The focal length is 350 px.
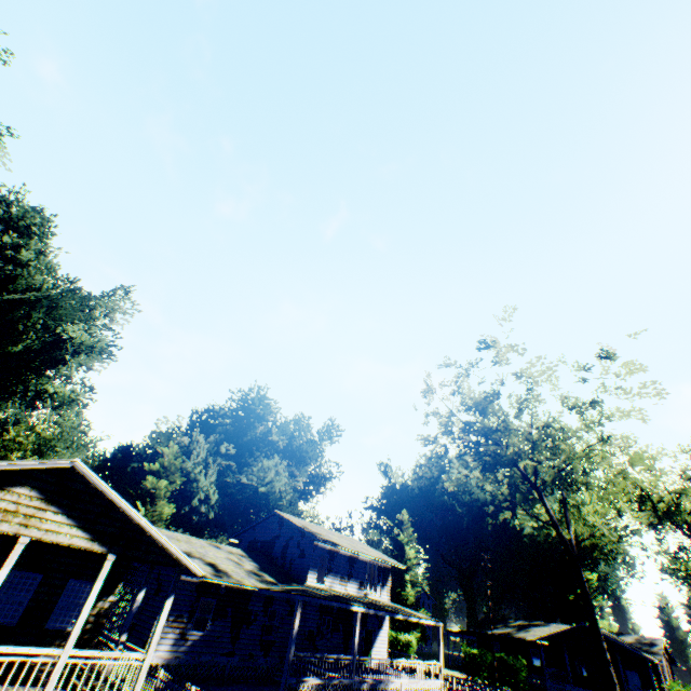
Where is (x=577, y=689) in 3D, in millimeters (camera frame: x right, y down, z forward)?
(24655, 36609, 36781)

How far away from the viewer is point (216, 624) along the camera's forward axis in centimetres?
1978

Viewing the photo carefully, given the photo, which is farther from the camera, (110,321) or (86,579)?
(110,321)

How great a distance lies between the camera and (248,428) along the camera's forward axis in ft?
158

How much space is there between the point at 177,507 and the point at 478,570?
6042 centimetres

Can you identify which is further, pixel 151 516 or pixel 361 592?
pixel 151 516

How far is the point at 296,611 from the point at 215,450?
100.0ft

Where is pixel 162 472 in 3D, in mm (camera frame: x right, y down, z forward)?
(-18324, 12702, 34594)

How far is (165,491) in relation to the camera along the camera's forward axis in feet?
113

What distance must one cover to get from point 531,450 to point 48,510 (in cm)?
2266

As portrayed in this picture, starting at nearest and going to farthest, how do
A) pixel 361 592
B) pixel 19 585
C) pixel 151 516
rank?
pixel 19 585 < pixel 361 592 < pixel 151 516

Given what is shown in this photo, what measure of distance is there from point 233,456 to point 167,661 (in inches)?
1109

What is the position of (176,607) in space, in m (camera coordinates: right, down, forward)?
(-9.10, 14.10, 18.61)

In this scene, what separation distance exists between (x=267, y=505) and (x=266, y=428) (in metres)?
10.2

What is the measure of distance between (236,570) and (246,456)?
27209 millimetres

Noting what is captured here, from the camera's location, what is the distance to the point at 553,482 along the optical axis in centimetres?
2330

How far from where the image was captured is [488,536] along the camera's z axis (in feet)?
228

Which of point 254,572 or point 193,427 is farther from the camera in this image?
point 193,427

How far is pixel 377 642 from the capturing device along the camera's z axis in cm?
2798

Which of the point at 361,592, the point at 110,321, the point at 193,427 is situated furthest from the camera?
the point at 193,427

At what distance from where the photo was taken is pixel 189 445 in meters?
44.0

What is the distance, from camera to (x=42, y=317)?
35688 millimetres

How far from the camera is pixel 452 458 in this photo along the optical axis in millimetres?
75125
